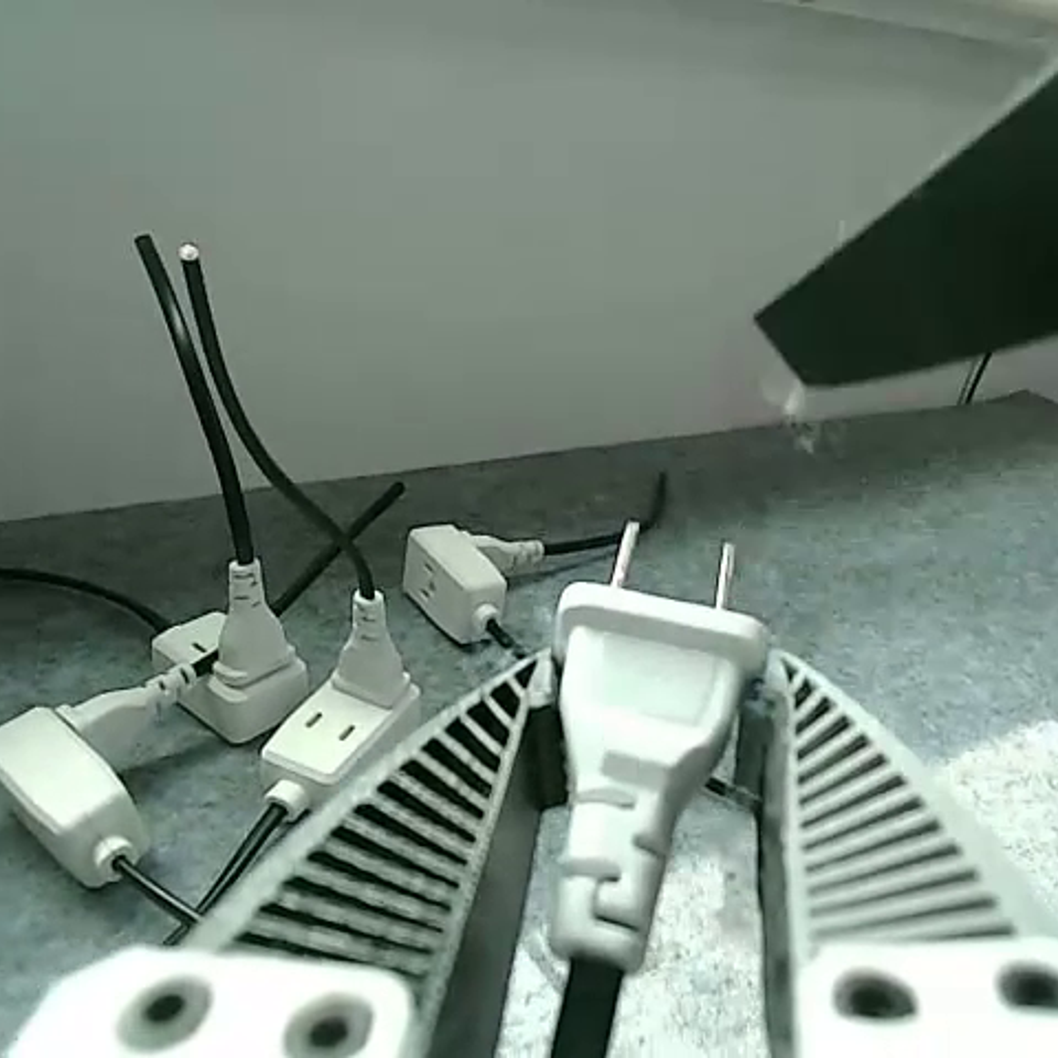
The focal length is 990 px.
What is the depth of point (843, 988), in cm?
7.4
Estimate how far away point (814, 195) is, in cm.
53.8
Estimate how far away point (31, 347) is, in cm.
38.5
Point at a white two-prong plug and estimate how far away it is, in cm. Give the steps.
Location: (644, 737)
Opposite edges: (585, 957), (670, 599)
Span in pixels = sqrt((670 - 585)^2 + (957 - 599)^2) = 368 px
Real span ≈ 4.3 cm
Distance from the camera = focal length * real span / span in pixels = 990 * 4.3 / 368 = 11.6 cm
